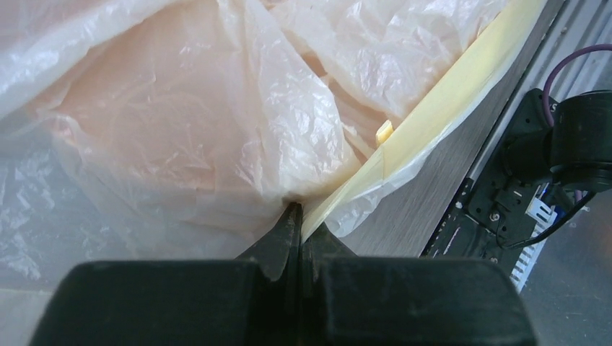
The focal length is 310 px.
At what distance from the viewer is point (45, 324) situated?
0.029 meters

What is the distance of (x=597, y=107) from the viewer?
277 mm

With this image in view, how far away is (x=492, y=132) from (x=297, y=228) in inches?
15.49

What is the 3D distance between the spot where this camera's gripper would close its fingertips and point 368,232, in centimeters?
23.6

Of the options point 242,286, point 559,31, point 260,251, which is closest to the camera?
point 242,286

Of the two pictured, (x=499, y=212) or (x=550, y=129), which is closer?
(x=550, y=129)

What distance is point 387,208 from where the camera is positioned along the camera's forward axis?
0.372 m

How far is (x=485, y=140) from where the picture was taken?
404 mm

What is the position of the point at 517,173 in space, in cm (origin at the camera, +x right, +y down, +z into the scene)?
(26.1, -0.2, 38.0)

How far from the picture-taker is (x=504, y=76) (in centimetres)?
41.8

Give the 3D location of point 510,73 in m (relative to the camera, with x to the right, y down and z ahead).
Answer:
(0.279, -0.139, 0.420)

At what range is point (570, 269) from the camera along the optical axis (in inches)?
15.58

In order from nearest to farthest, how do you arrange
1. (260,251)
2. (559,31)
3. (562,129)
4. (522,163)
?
(260,251), (562,129), (522,163), (559,31)

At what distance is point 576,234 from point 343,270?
0.513m

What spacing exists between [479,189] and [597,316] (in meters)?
0.223

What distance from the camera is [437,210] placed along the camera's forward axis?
38.3cm

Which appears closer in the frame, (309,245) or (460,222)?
(309,245)

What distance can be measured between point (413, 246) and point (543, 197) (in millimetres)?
193

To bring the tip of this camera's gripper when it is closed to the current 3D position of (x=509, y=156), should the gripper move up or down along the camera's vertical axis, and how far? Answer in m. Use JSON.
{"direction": "up", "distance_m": 0.041}

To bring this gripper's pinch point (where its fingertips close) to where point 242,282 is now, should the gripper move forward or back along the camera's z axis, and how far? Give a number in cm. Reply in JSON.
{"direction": "back", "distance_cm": 11.5}

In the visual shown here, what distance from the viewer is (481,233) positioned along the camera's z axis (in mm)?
385

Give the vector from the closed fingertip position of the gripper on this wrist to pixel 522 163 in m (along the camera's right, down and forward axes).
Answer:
(0.260, -0.031, 0.217)

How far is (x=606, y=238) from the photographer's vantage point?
40.7 centimetres

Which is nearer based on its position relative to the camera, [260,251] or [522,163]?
[260,251]

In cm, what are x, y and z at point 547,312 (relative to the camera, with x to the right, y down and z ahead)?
(30.2, 17.2, 38.5)

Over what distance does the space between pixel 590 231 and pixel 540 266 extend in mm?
88
